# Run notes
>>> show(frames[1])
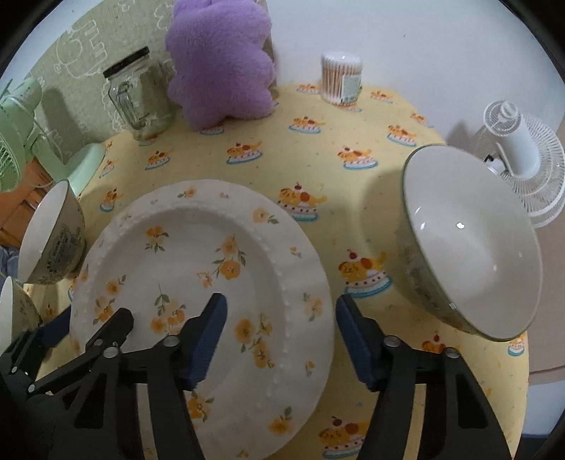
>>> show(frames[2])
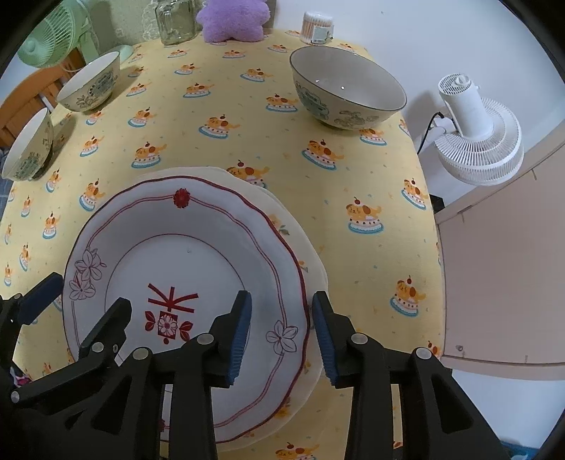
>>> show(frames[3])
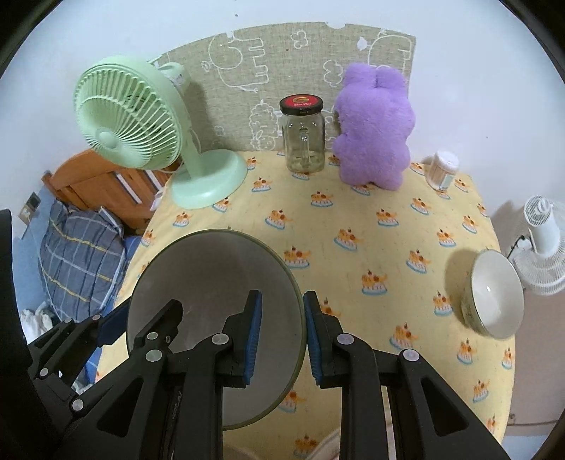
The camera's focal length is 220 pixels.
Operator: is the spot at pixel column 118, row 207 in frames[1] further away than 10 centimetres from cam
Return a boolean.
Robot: true
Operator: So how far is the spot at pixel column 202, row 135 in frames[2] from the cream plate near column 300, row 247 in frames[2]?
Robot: The distance is about 16.4 centimetres.
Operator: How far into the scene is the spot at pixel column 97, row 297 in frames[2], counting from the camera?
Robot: Depth: 11.7 centimetres.
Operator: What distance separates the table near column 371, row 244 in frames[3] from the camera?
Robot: Roughly 30.6 centimetres.
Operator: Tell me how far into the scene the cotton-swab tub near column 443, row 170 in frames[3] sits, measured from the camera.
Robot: 30.7 centimetres or so.
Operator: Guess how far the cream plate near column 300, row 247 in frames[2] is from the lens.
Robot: The cream plate near column 300, row 247 in frames[2] sits about 13.2 centimetres away.
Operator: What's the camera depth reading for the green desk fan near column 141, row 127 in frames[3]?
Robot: Looks like 19.7 centimetres.
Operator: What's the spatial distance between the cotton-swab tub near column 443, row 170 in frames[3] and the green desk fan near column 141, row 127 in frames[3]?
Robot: Around 48.5 centimetres.
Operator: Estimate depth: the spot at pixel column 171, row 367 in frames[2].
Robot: Looks like 6.4 centimetres.
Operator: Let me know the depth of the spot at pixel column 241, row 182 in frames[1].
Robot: Somewhere near 19.2 centimetres.
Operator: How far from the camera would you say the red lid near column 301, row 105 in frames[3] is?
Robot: Depth: 29.2 centimetres.
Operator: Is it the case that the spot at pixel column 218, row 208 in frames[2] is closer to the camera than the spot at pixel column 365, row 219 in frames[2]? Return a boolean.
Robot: true
